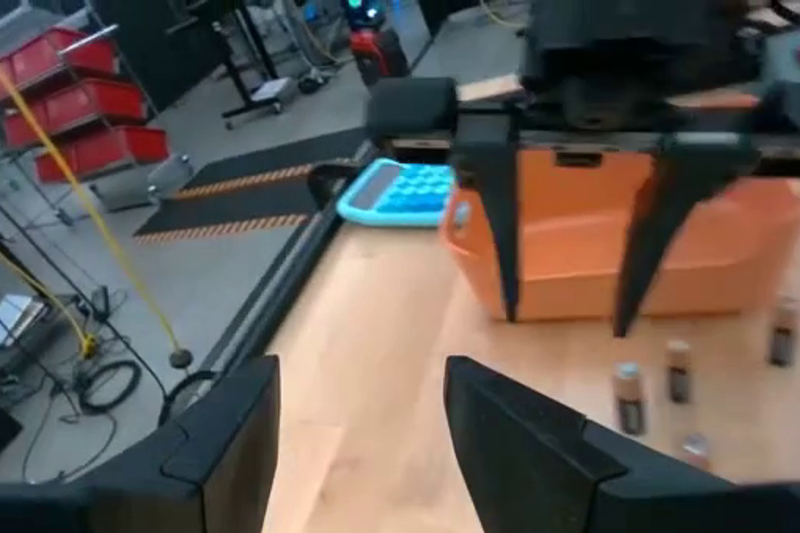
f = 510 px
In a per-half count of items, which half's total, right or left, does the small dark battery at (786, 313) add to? right
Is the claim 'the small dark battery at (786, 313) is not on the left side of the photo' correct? yes
